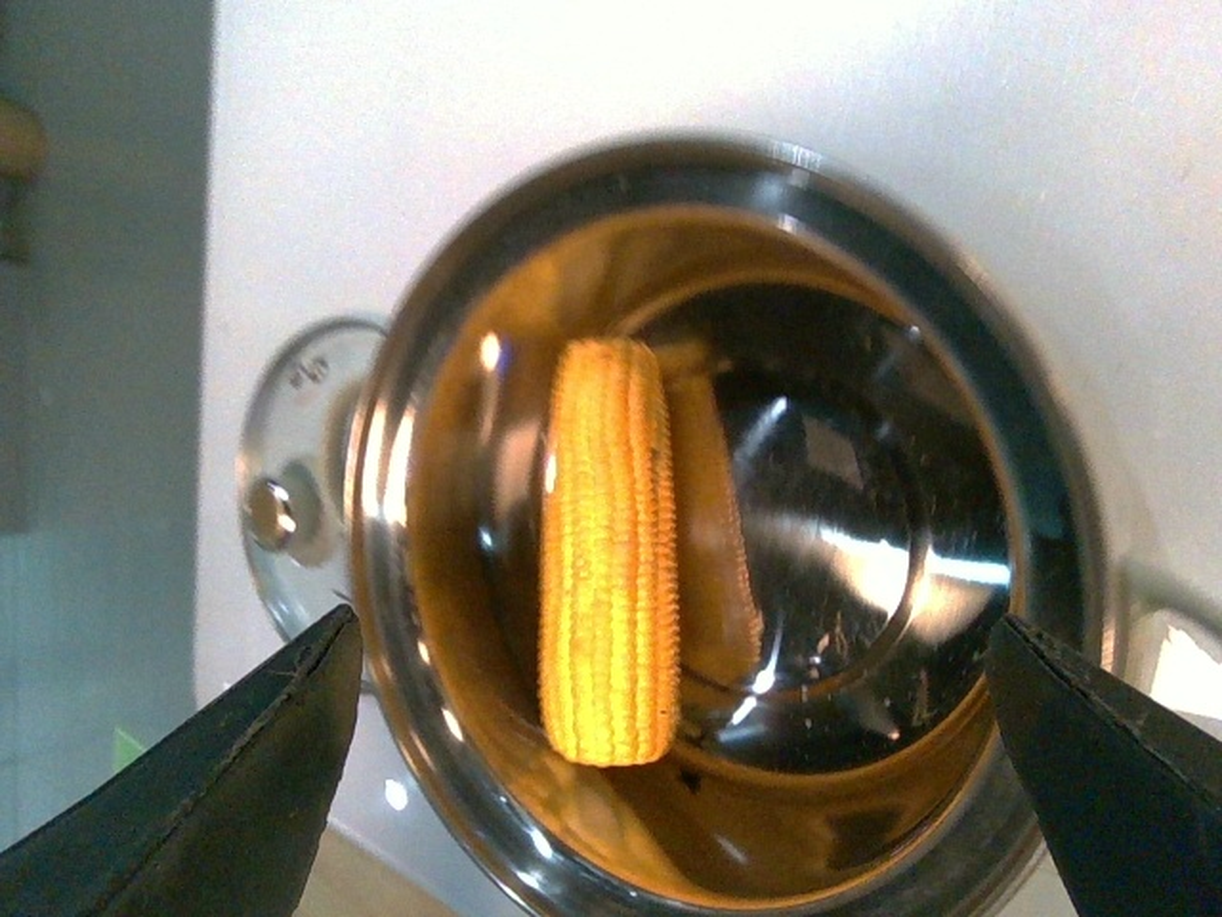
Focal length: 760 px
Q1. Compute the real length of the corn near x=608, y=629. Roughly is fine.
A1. ~153 millimeters

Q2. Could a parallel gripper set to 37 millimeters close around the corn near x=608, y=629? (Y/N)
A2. N

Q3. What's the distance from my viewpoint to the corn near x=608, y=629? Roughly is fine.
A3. ~268 millimeters

